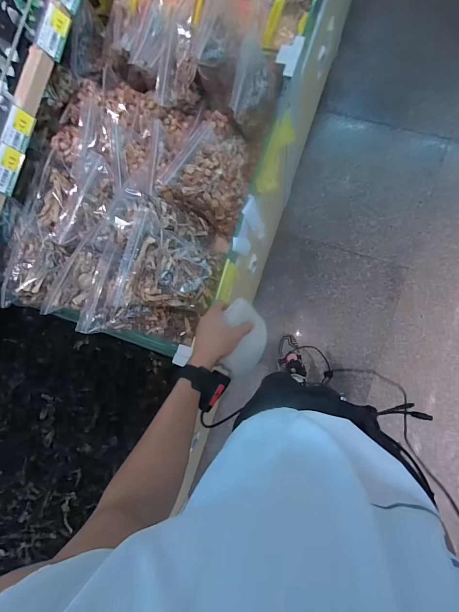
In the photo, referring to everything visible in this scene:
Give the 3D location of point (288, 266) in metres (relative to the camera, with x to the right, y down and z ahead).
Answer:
(0.268, -0.175, 1.496)

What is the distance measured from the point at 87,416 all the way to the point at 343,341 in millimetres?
1106

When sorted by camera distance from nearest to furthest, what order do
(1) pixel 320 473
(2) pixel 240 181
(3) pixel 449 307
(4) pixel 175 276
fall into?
(1) pixel 320 473 < (4) pixel 175 276 < (2) pixel 240 181 < (3) pixel 449 307

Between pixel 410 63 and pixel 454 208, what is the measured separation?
0.671 meters

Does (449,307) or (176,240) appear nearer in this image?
(176,240)

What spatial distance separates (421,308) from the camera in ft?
4.709

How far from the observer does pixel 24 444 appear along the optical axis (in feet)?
2.450

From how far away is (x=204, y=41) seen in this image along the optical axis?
2.024ft

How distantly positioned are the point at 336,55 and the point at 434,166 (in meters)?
0.644

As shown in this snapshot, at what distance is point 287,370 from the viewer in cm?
139.9

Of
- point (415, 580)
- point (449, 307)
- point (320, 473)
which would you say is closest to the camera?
point (415, 580)

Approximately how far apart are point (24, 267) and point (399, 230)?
1415mm

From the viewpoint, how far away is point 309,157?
1490 millimetres

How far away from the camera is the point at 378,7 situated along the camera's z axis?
1.548 metres

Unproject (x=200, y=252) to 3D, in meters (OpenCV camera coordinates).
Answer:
(-0.060, -0.111, 0.696)

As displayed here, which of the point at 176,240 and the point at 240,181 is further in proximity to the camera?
the point at 240,181

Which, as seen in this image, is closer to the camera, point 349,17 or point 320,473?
point 320,473

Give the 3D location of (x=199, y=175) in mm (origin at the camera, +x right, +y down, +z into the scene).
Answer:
(-63, -270, 700)

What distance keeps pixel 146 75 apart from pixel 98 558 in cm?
88.5

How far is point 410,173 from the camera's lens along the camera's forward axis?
1453 millimetres

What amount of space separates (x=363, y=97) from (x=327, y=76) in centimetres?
20.0

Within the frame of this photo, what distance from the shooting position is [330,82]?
1510mm

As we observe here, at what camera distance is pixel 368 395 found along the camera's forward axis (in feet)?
4.654
